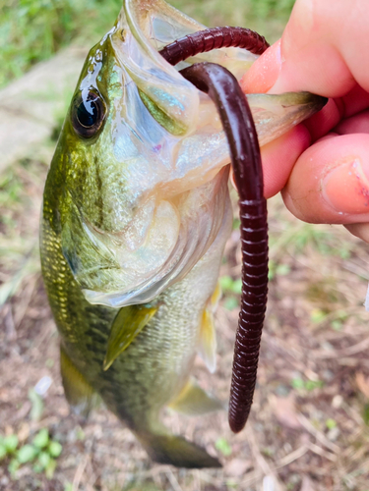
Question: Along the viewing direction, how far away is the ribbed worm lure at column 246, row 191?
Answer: Approximately 14.1 centimeters.

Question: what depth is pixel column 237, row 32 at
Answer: Pixel column 237, row 32 sits about 17.3 centimeters away.

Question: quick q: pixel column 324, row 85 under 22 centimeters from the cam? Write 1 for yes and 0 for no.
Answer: 1

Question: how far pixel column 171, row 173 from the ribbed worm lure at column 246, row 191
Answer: 3.7 centimeters

